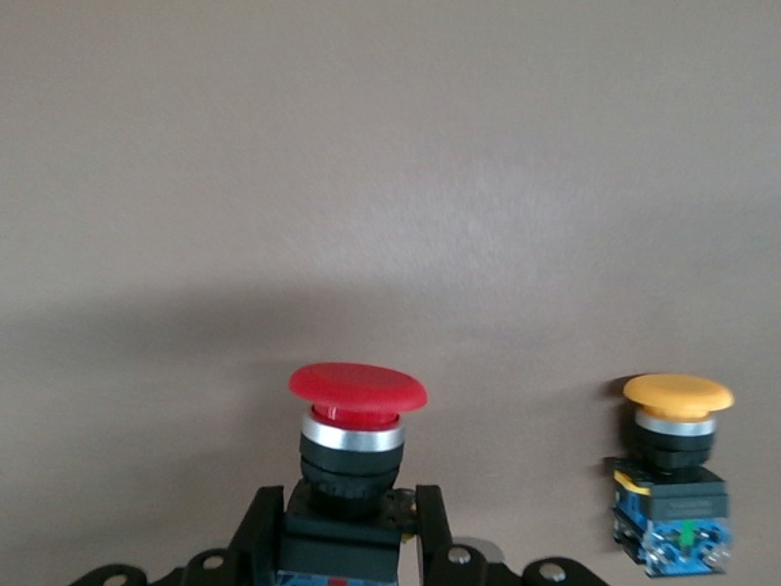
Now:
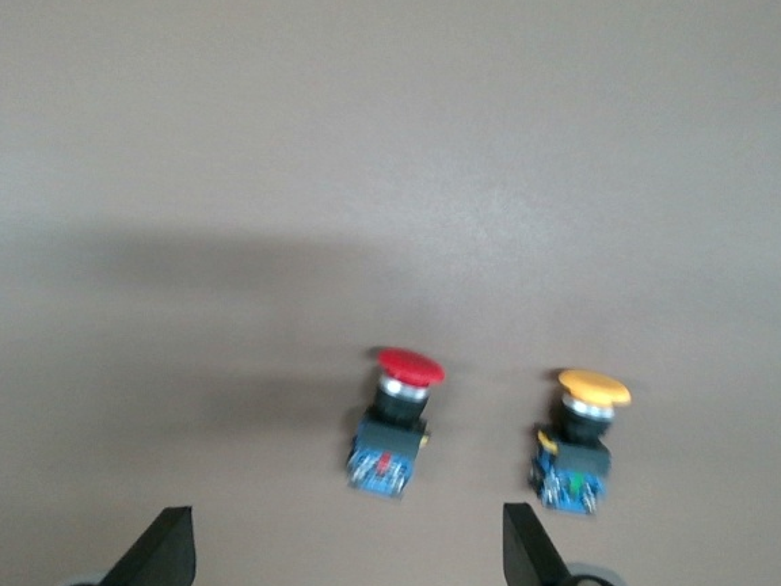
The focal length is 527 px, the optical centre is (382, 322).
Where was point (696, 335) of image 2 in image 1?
out of view
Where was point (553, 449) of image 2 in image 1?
[644, 494]
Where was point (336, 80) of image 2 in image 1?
[239, 69]
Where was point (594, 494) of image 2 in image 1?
[716, 544]
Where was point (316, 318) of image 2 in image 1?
[281, 383]
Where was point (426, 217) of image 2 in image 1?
[396, 219]
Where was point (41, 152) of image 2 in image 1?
out of view
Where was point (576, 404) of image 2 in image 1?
[659, 424]
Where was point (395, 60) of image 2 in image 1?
[308, 26]
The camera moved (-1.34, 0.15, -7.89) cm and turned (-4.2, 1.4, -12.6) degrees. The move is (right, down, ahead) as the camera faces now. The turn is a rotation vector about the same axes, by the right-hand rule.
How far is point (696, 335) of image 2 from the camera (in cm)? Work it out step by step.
Match in image 1: out of view, so can't triangulate
Estimated depth ≈ 31.2 cm
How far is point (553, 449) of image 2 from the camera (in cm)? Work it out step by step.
Match in image 1: (644, 494)
Lens distortion: small
With the camera's turn undone = (644, 494) rotated by (4.2, -1.4, 12.6) degrees = (584, 500)
Disparity in y = 500 - 449 = 51 px
Pixels from centre = 500 - 322 = 178 px
Depth = (focal length × move down - pixels from centre × move ahead) / disparity = (527 × 0.15 - 178 × (-7.89)) / 51 = (79.05 - (-1404.42)) / 51 = 1483.47 / 51 = 29.1 cm
